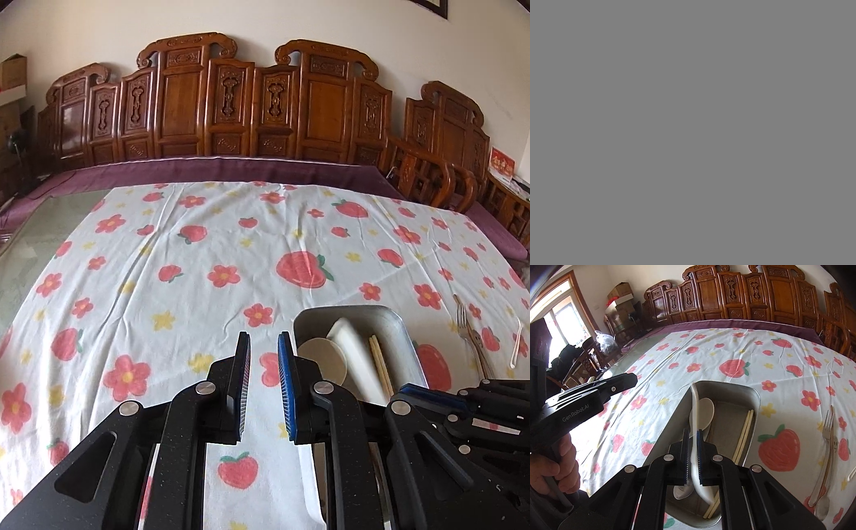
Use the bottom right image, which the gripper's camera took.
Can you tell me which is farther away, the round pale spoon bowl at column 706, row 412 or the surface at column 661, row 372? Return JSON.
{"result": "surface at column 661, row 372"}
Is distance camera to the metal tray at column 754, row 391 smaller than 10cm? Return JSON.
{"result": false}
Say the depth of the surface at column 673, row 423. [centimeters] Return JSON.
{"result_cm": 19.6}
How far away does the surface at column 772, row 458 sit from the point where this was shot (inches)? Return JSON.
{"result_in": 6.0}
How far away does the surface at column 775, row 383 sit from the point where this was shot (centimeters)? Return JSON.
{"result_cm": 23.6}
